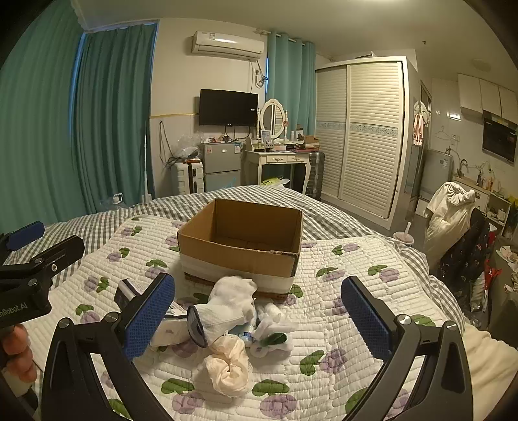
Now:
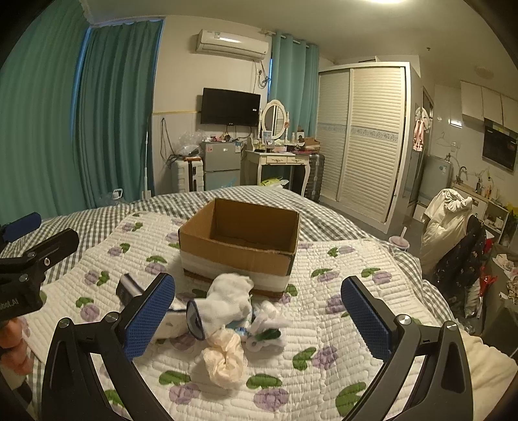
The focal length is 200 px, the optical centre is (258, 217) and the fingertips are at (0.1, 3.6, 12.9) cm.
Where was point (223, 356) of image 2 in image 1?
[227, 364]
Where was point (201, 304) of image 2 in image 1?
[202, 309]
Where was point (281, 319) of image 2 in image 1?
[286, 323]
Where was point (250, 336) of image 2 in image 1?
[255, 342]
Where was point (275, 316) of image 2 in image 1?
[280, 319]
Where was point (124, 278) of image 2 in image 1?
[122, 284]
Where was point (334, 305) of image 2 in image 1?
[341, 305]
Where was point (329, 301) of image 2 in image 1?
[336, 302]
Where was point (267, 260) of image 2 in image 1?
[270, 261]
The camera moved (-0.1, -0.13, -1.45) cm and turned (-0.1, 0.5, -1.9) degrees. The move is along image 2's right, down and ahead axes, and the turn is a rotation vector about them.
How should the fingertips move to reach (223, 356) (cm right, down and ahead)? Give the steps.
Same point in image 1: (227, 364)
Lens distortion: too large to triangulate
Depth by eye: about 20.6 cm
Right of the camera: about -4.4 cm
Down from the camera: about 17.7 cm
Offset = (right, down, depth) - fingertips = (-4.4, 17.7, 20.6) - (0.1, 3.6, 12.9) = (-4.5, 14.1, 7.7) cm
Between the fingers? no
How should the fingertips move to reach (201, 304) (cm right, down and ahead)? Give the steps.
Same point in image 1: (202, 309)
Lens distortion: too large to triangulate
Depth by eye: about 23.6 cm
Right of the camera: about -7.5 cm
Down from the camera: about 11.3 cm
Offset = (right, down, depth) - fingertips = (-7.5, 11.3, 23.6) - (0.1, 3.6, 12.9) = (-7.6, 7.7, 10.7) cm
Between the fingers? no
